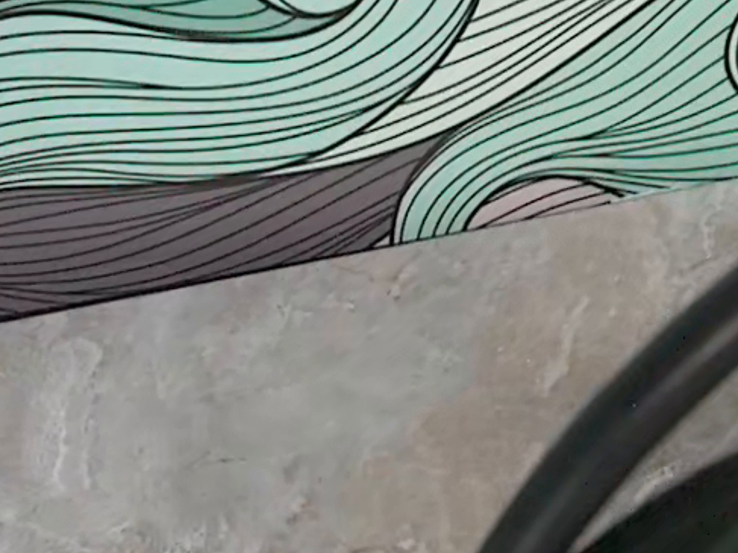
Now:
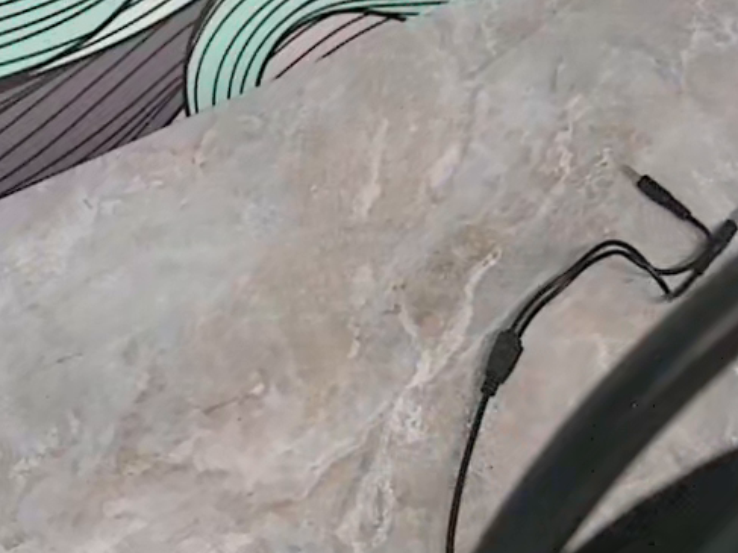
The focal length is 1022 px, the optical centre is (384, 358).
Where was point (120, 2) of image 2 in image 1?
[354, 128]
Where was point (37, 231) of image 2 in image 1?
[227, 324]
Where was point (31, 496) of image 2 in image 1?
out of view
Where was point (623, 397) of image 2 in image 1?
on the gripper
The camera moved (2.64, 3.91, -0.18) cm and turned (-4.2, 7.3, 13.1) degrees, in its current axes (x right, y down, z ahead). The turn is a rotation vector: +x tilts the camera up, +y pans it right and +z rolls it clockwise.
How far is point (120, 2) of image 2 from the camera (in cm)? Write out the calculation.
Same point in image 1: (354, 128)
Lens distortion: small, but non-square pixels can throw off triangulation
Depth: about 62.6 cm
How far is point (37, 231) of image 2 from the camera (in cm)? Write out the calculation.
Same point in image 1: (227, 324)
Lens distortion: small, but non-square pixels can throw off triangulation
Depth: about 63.1 cm
